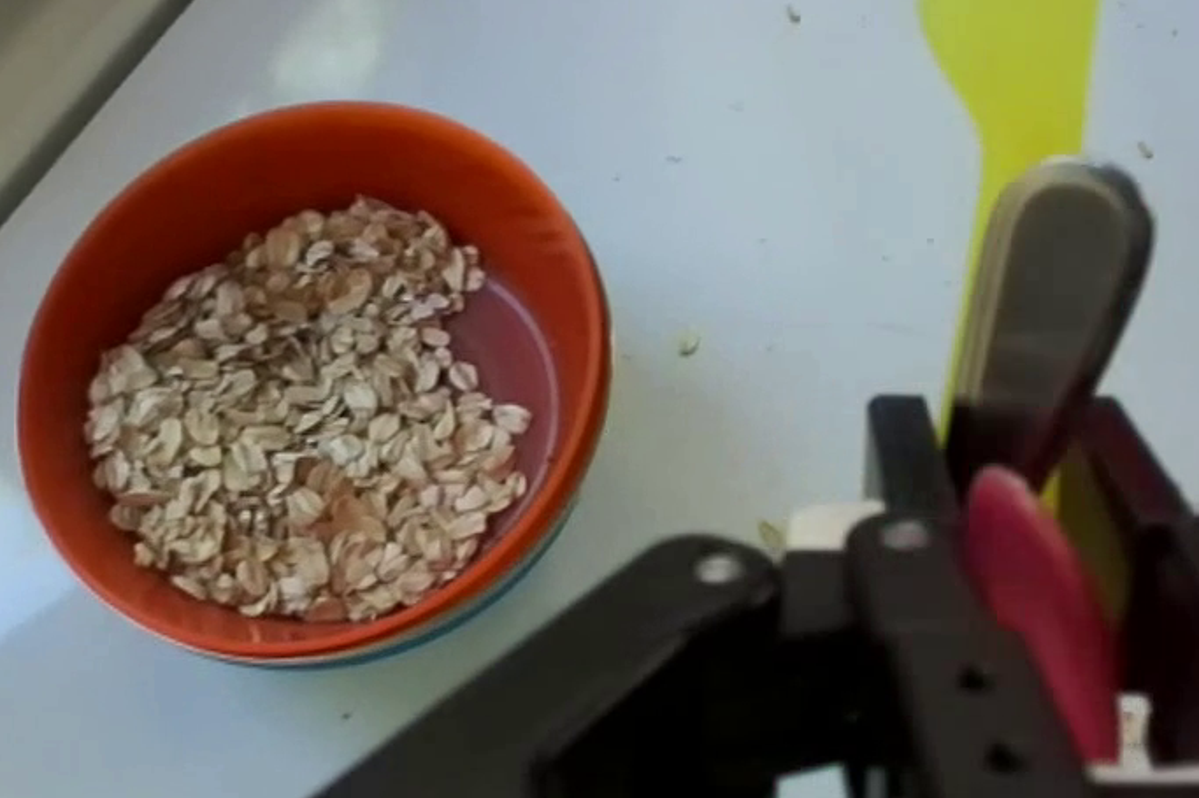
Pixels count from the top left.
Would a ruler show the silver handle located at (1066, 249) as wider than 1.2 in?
no

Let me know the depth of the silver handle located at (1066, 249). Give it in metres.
roughly 0.149 m

